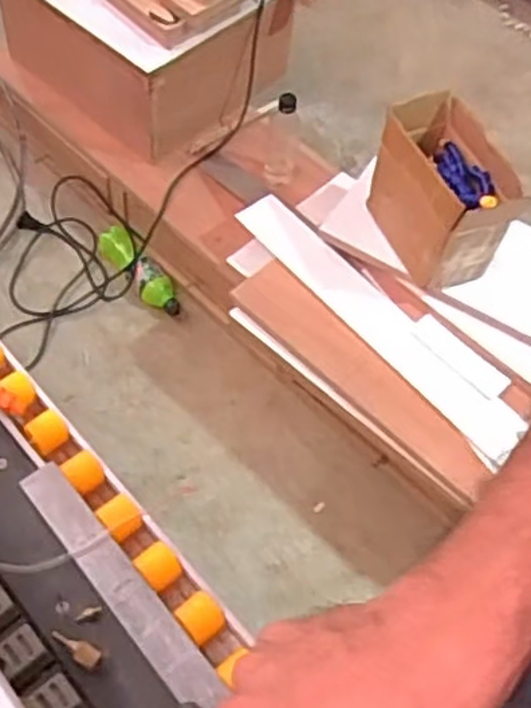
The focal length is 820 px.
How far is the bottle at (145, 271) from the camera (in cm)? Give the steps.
Edge pixels: (102, 231), (178, 315)
Real size: about 22.4 cm
Size in the image = sqrt((178 - 102)^2 + (315 - 231)^2) = 113 px
Distance from the camera = focal length * real size / size in the image = 820 * 22.4 / 113 = 162.5 cm
